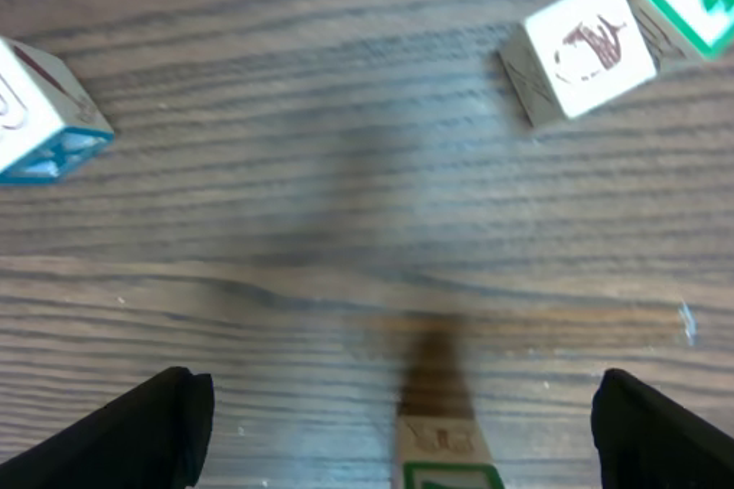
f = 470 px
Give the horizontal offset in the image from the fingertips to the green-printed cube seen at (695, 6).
Right 8.8 cm
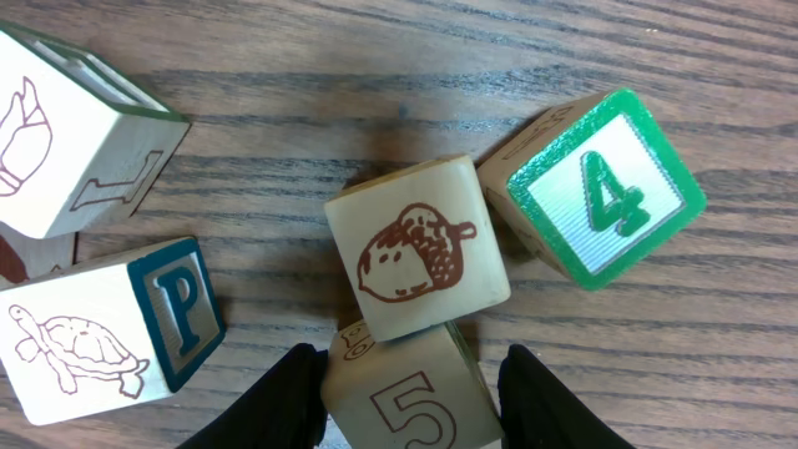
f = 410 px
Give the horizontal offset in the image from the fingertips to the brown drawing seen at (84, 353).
Left 6.3 cm
